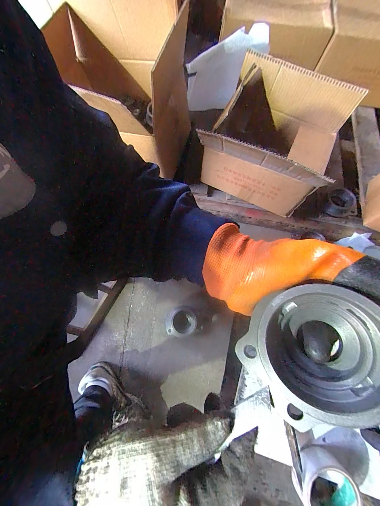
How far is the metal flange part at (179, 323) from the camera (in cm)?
64.9
